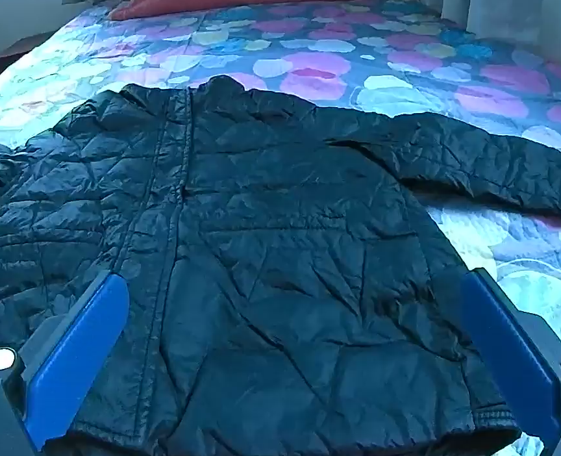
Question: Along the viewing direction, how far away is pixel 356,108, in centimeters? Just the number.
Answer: 58

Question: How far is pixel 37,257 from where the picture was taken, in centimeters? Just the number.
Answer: 32

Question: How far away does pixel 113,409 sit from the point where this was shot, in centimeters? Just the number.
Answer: 22

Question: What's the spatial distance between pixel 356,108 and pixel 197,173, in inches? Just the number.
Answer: 11

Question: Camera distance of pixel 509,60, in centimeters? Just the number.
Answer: 71

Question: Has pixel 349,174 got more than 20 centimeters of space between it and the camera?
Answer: yes

